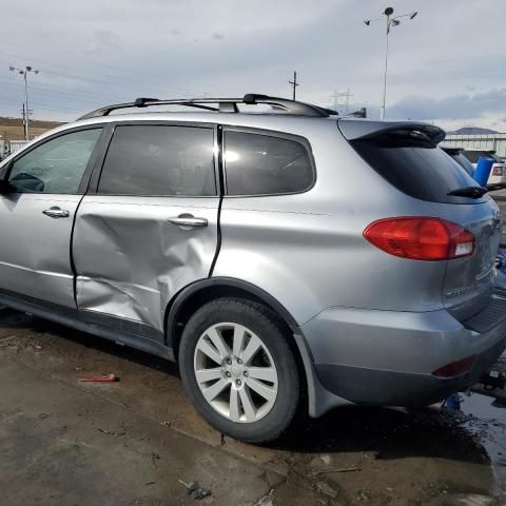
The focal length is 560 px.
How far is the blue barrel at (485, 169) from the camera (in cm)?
557.8
